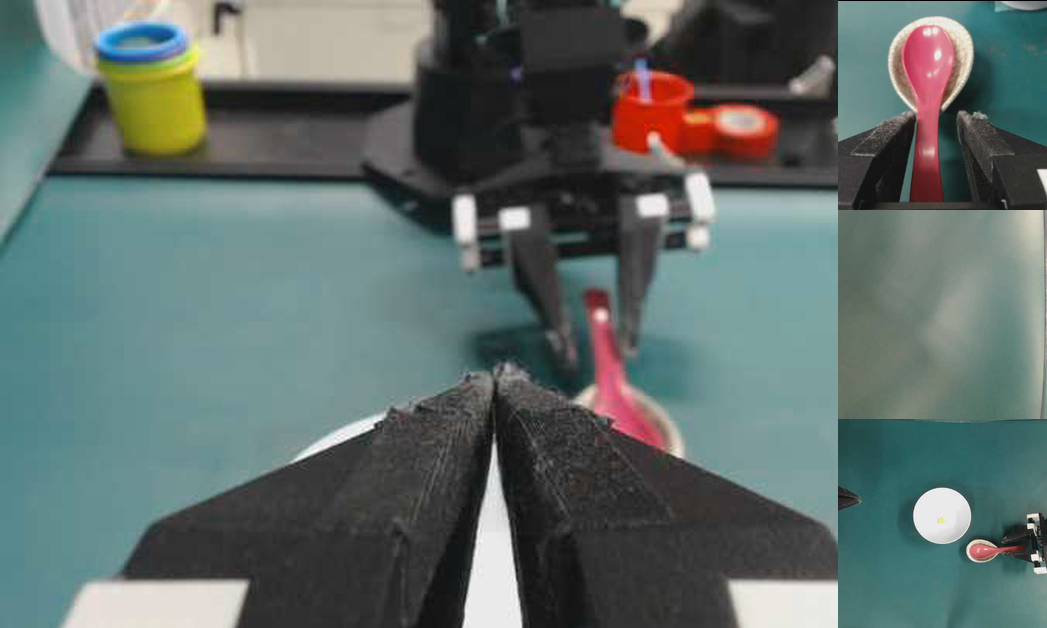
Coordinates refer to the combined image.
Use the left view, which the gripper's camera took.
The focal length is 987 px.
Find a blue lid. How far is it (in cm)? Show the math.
Location: (112, 50)
Edge pixels: (95, 45), (186, 39)
Span in pixels = sqrt((186 - 95)^2 + (45 - 39)^2) = 91 px
Actual span ≈ 6.2 cm
Distance = focal length * actual span / span in pixels = 987 * 6.2 / 91 = 67.2 cm
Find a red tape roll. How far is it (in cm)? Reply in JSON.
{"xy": [744, 134], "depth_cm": 75.0}
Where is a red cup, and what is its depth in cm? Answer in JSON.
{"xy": [651, 110], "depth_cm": 72.6}
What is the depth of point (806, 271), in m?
0.621
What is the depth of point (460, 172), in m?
0.675
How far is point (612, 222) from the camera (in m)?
0.508
